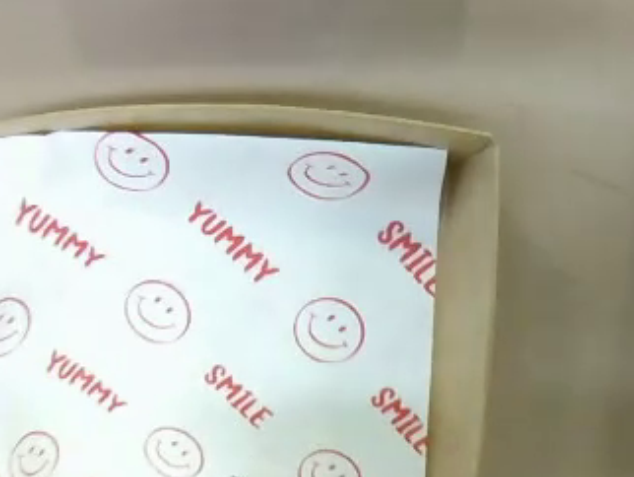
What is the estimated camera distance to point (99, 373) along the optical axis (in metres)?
0.194

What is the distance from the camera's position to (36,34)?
0.176 metres

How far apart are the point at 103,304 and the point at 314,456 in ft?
0.230

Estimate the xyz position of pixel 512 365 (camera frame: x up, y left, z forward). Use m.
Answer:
(-0.032, -0.049, 0.172)

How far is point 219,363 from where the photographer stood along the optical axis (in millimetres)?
187

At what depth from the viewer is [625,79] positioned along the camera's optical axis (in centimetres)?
15.1

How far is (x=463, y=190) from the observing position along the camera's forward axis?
163mm

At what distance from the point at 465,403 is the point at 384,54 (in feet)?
0.292

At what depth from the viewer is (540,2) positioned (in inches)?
5.93

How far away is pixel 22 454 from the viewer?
0.614 feet

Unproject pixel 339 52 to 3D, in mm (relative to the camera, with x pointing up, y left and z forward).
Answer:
(43, -4, 163)

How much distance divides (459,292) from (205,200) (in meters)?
0.065

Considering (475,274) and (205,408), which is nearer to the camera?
(475,274)

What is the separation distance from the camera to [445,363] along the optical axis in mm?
175

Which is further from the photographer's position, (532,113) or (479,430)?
(479,430)

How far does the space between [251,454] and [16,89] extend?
11.9 centimetres

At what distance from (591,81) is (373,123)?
0.167 feet

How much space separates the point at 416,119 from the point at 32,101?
0.101m

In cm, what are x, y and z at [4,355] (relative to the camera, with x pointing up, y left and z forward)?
(-2.9, 8.4, 17.7)

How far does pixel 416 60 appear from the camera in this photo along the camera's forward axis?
0.159m
